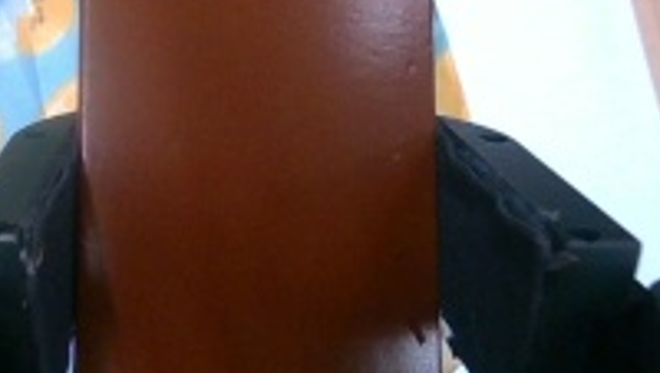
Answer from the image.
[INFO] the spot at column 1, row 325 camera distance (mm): 63
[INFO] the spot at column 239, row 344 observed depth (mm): 82
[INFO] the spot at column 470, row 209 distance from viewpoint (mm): 82
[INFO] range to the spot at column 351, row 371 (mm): 84
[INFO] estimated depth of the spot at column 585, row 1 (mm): 365
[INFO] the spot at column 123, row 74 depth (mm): 83
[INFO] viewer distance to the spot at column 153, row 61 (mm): 83
